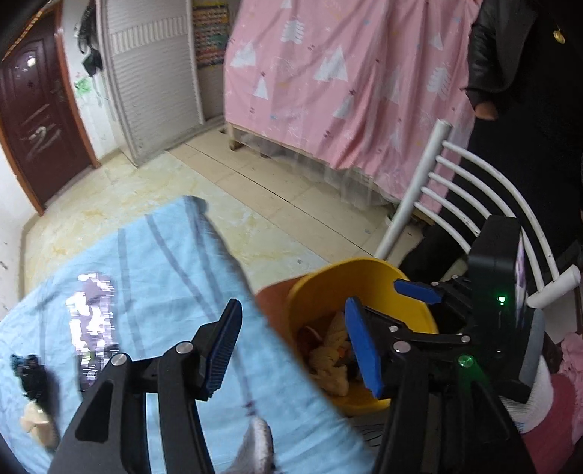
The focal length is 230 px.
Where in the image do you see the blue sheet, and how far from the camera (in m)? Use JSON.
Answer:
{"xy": [170, 260], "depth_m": 0.214}

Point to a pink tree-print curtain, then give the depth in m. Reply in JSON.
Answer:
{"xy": [347, 83], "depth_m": 0.928}

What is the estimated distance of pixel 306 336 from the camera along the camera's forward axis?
0.433m

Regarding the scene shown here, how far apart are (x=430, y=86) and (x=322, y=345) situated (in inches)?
44.76

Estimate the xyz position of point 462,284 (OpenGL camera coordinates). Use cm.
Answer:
(17.1, -4.6, -18.0)

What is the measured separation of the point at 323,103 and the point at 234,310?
4.011 ft

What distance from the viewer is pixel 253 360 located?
162 millimetres

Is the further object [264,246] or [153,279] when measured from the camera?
[264,246]

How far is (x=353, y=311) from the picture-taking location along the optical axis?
10.3 cm

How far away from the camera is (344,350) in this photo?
0.442 metres

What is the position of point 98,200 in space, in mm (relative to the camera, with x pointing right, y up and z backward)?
(-1579, 323, -1375)

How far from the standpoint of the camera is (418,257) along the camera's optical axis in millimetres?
678

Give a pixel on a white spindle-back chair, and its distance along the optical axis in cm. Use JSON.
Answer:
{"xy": [451, 207], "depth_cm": 34.7}

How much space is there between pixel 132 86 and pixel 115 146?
36.12 inches

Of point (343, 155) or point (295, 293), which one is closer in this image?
point (295, 293)

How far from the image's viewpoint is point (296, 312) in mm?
356

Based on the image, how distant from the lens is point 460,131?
0.745 m

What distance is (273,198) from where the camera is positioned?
1.387 m

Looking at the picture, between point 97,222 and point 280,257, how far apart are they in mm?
1384

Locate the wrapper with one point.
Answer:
(89, 328)

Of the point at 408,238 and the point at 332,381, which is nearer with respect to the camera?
the point at 332,381
